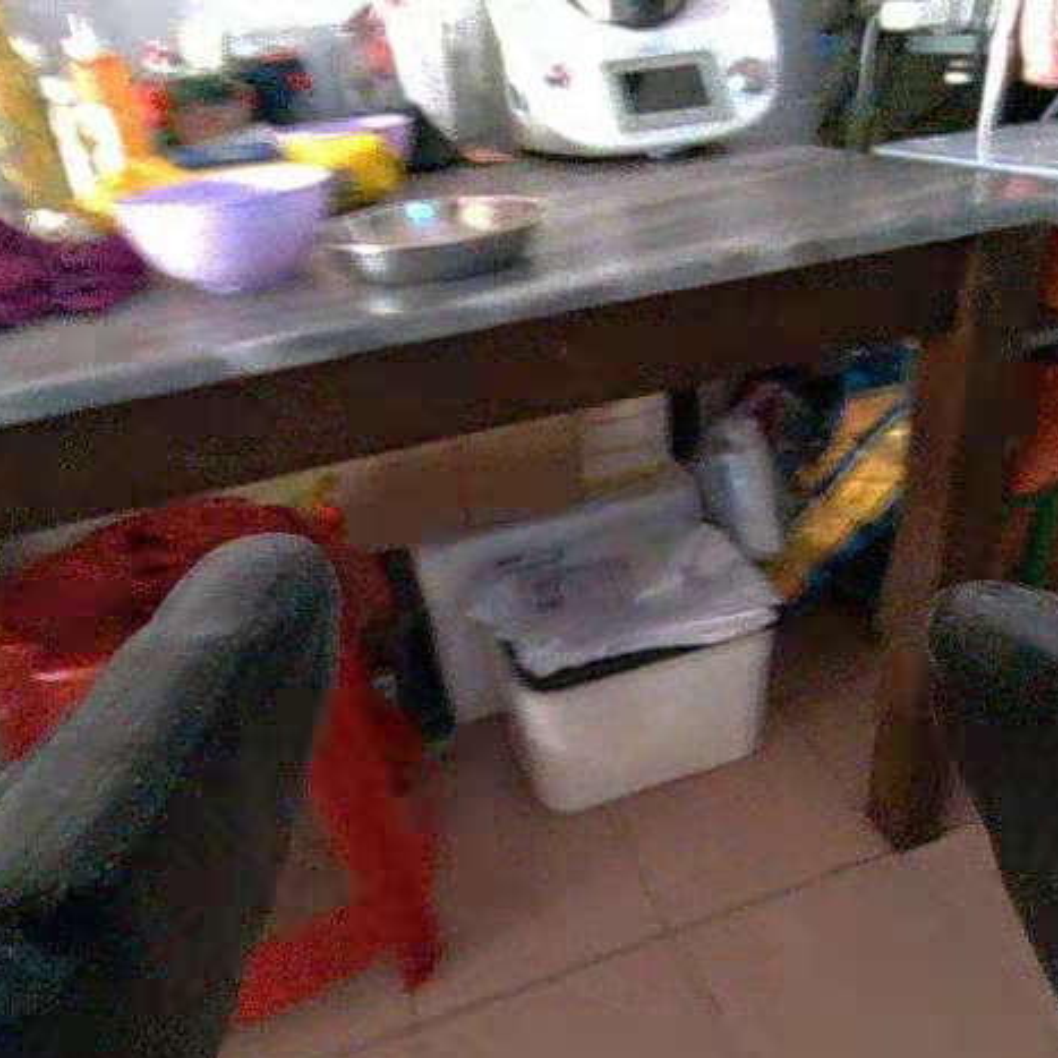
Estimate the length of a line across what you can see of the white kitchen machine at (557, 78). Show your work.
Physical span ≈ 41.7 cm
Opposite edges: (402, 78), (778, 78)
Span in pixels = 778 - 402 = 376 px
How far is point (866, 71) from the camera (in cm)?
110.6
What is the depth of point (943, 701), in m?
0.10
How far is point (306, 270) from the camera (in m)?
0.64
